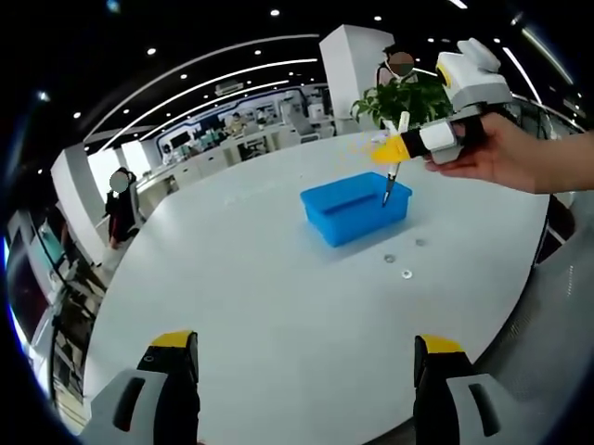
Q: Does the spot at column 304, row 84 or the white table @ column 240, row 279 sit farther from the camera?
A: the spot at column 304, row 84
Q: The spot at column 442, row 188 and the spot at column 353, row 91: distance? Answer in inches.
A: 117.6 in
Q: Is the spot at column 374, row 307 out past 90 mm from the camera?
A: yes
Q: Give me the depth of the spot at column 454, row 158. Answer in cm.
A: 14.3 cm
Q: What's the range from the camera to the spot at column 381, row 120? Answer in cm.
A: 61.7 cm
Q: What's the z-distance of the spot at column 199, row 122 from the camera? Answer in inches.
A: 159.7 in
